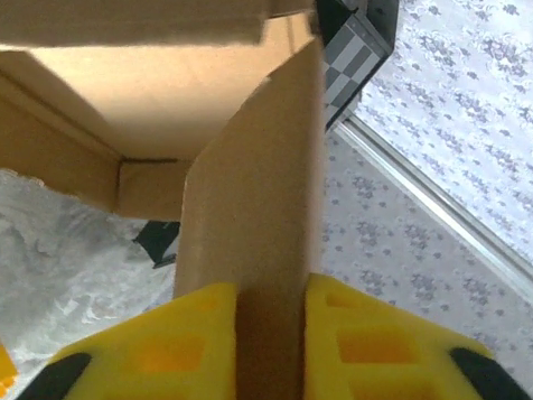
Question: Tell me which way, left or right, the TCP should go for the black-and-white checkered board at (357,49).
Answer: right

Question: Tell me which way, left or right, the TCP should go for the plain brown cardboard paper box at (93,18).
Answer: left

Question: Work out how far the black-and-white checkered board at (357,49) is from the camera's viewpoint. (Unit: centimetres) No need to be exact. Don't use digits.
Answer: forty-eight centimetres

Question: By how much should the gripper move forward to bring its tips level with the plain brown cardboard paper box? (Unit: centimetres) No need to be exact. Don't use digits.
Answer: four centimetres

